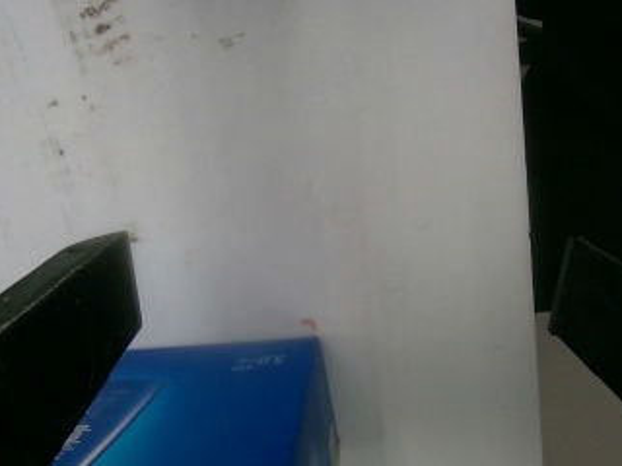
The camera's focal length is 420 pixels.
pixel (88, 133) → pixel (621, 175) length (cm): 39
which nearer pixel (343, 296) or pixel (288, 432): pixel (288, 432)
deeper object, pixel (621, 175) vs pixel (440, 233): pixel (621, 175)
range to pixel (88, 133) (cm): 28
